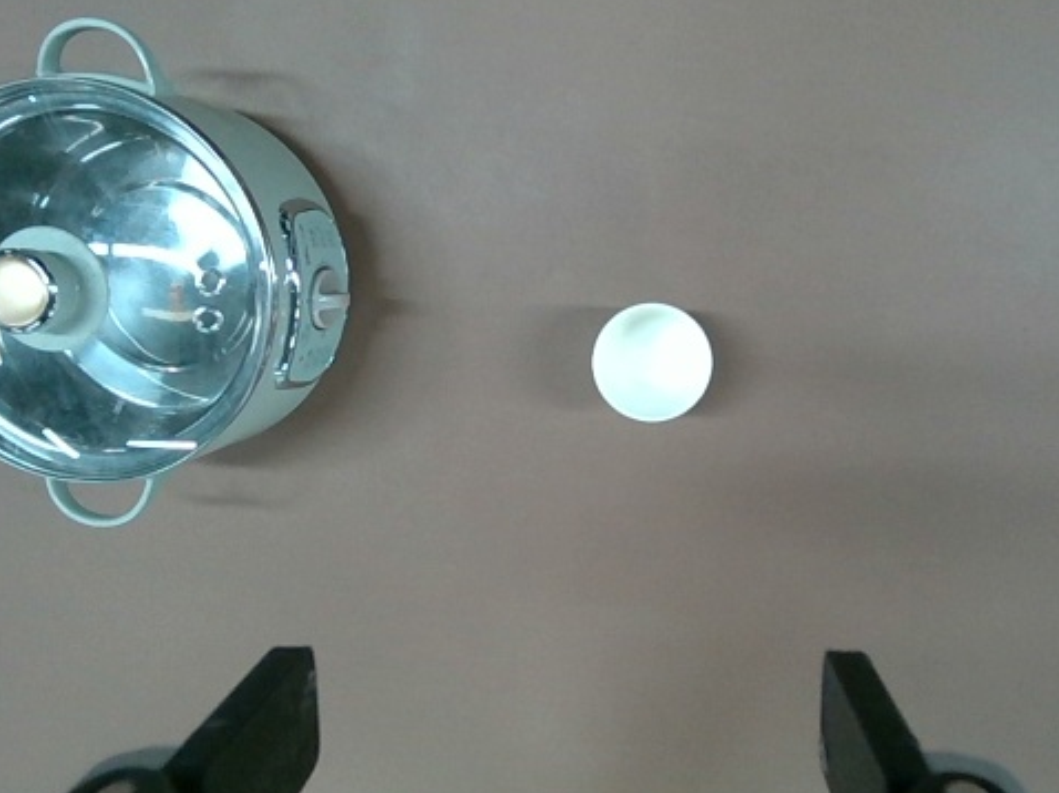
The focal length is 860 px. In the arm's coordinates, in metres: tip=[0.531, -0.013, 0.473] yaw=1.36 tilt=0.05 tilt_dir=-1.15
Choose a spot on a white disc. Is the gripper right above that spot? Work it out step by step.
White disc: at (652, 364)
Going straight down, the gripper lands at: (633, 391)
Offset right in the picture ≈ 0.013 m
Offset up in the picture ≈ 0.016 m
Picture right, in the arm's axes = (cos(yaw), sin(yaw)) = (cos(1.36), sin(1.36)) = (0.209, 0.978)
Picture up, in the arm's axes = (-sin(yaw), cos(yaw)) = (-0.978, 0.209)
Move = offset right × picture right + offset up × picture up = 0.013 × (0.209, 0.978) + 0.016 × (-0.978, 0.209) = (-0.013, 0.016) m
New position = tip + move = (0.531, -0.013) + (-0.013, 0.016) = (0.518, 0.003) m
Distance to move = √((-0.013)² + 0.016²) = 0.021 m
Lined up (within 0.02 m)? 0.021 ≥ 0.02, so no
